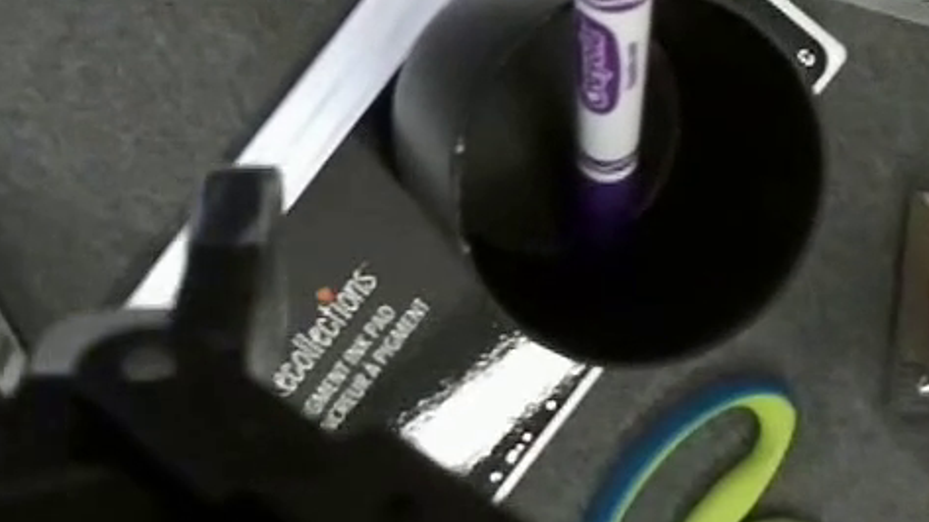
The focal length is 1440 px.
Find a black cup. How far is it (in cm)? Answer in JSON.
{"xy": [635, 291], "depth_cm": 33.6}
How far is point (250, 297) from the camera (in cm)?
12.8
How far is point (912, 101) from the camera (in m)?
0.448
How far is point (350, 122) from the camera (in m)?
0.414
